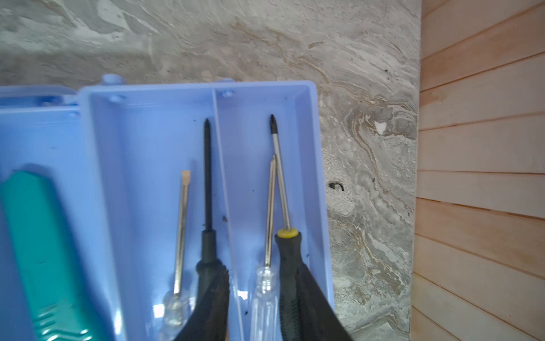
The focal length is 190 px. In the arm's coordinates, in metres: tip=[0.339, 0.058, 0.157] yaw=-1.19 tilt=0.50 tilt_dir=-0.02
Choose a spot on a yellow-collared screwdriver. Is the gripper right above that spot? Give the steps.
Yellow-collared screwdriver: pixel (282, 177)
Spot straight below the gripper: (246, 247)
Gap right in the image ≈ 0.024 m
Gap up in the image ≈ 0.044 m
Image right, in the arm's axes = (cos(yaw), sin(yaw)) = (cos(-1.19), sin(-1.19)) = (0.372, -0.928)
Image up, in the arm's axes = (-sin(yaw), cos(yaw)) = (0.928, 0.372)
Move = gap right × image right + gap up × image up = 0.024 × (0.372, -0.928) + 0.044 × (0.928, 0.372) = (0.050, -0.006) m
Goal = tip + move = (0.339, 0.058) + (0.050, -0.006) = (0.389, 0.052) m
Distance to move = √(0.050² + (-0.006)²) = 0.050 m
Lined up (within 0.02 m)? 0.050 ≥ 0.02, so no
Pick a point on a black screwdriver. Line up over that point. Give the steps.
Black screwdriver: pixel (208, 177)
Spot straight below the gripper: (246, 247)
Gap right in the image ≈ -0.024 m
Gap up in the image ≈ 0.045 m
Image right, in the arm's axes = (cos(yaw), sin(yaw)) = (cos(-1.19), sin(-1.19)) = (0.372, -0.928)
Image up, in the arm's axes = (-sin(yaw), cos(yaw)) = (0.928, 0.372)
Move = gap right × image right + gap up × image up = -0.024 × (0.372, -0.928) + 0.045 × (0.928, 0.372) = (0.033, 0.039) m
Goal = tip + move = (0.339, 0.058) + (0.033, 0.039) = (0.372, 0.097) m
Distance to move = √(0.033² + 0.039²) = 0.051 m
Lined up before the move (within 0.02 m)? 0.051 ≥ 0.02, so no
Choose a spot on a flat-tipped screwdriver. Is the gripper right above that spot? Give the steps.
Flat-tipped screwdriver: pixel (182, 221)
Spot straight below the gripper: (246, 247)
Gap right in the image ≈ -0.039 m
Gap up in the image ≈ 0.021 m
Image right, in the arm's axes = (cos(yaw), sin(yaw)) = (cos(-1.19), sin(-1.19)) = (0.372, -0.928)
Image up, in the arm's axes = (-sin(yaw), cos(yaw)) = (0.928, 0.372)
Move = gap right × image right + gap up × image up = -0.039 × (0.372, -0.928) + 0.021 × (0.928, 0.372) = (0.005, 0.044) m
Goal = tip + move = (0.339, 0.058) + (0.005, 0.044) = (0.344, 0.102) m
Distance to move = √(0.005² + 0.044²) = 0.044 m
Lined up (within 0.02 m)? 0.044 ≥ 0.02, so no
